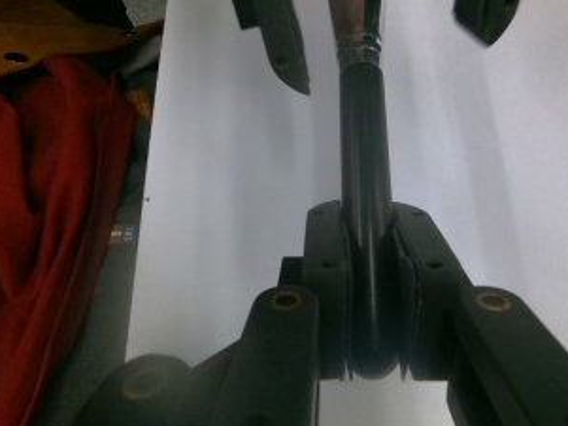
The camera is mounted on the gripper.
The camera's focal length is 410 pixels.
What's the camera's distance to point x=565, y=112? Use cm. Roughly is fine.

16

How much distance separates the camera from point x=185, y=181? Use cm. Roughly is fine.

20

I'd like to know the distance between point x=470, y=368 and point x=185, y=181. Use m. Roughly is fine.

0.16

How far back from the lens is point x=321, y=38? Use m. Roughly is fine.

0.20

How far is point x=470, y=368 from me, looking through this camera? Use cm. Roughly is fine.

6

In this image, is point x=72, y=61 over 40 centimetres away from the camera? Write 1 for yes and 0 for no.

0

